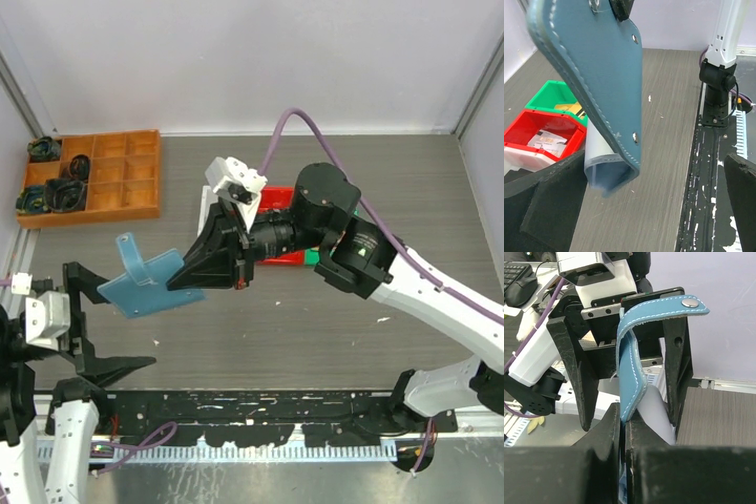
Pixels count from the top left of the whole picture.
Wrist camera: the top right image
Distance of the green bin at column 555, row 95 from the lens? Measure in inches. ~28.9 in
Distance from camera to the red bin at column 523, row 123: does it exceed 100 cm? No
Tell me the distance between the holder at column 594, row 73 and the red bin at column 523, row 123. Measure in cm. ~62.7 cm
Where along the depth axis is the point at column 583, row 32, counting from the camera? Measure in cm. ~8.0 cm
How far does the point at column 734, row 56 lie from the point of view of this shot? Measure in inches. ~20.0 in
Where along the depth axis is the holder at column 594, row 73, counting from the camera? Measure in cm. ~8.2 cm
